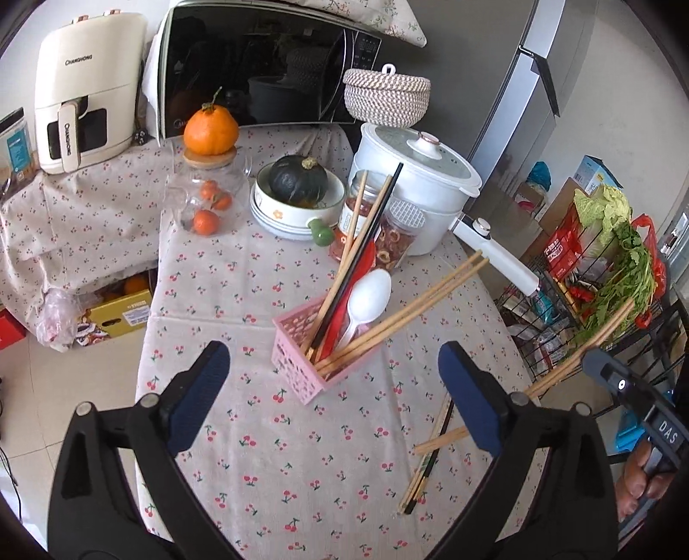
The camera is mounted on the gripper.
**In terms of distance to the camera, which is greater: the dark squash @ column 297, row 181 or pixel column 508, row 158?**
pixel column 508, row 158

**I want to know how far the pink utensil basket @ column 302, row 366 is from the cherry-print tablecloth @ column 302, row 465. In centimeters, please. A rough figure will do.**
12

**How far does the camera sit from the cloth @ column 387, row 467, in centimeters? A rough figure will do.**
23

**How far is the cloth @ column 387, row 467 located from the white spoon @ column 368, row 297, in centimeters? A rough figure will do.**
20

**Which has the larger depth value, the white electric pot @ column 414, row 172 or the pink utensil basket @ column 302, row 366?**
white electric pot

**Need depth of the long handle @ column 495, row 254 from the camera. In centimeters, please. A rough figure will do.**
40

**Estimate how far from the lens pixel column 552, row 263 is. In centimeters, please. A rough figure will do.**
42

